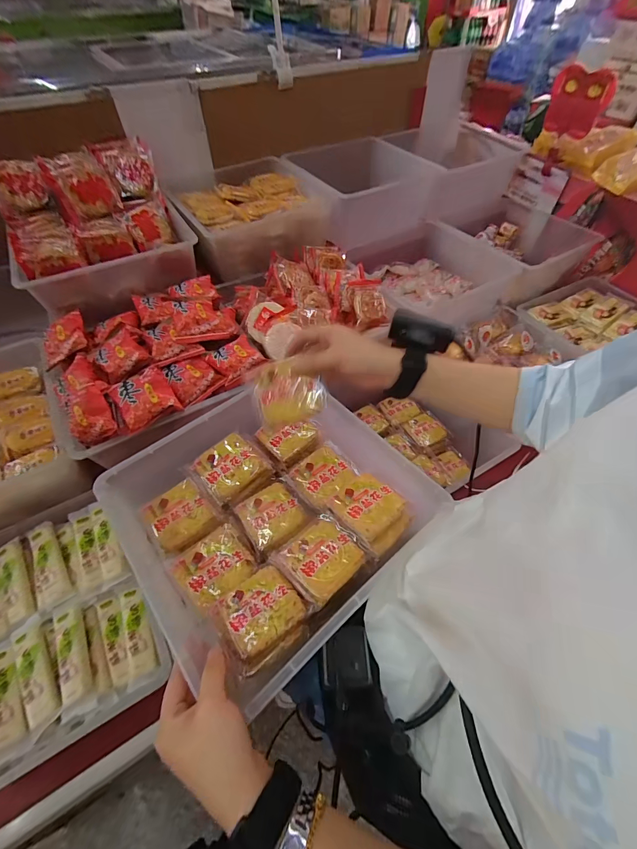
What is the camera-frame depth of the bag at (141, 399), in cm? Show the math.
Edge pixels: (115, 413), (170, 386)
Physical size across the line of sight ≈ 8.8 cm
Apparent size = √((170 - 115)² + (413 - 386)²) = 61 px
Focal length ≈ 350 px
Depth = focal length × physical size / apparent size = 350 × 8.8 / 61 = 50.5 cm
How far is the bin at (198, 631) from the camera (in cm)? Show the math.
Edge pixels: (403, 455), (188, 685)
Physical size across the line of sight ≈ 37.7 cm
Apparent size = √((403 - 188)² + (685 - 455)²) = 315 px
Depth = focal length × physical size / apparent size = 350 × 37.7 / 315 = 41.9 cm
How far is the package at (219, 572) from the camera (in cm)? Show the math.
Edge pixels: (181, 591), (245, 544)
Physical size across the line of sight ≈ 9.1 cm
Apparent size = √((245 - 181)² + (591 - 544)²) = 79 px
Depth = focal length × physical size / apparent size = 350 × 9.1 / 79 = 40.3 cm
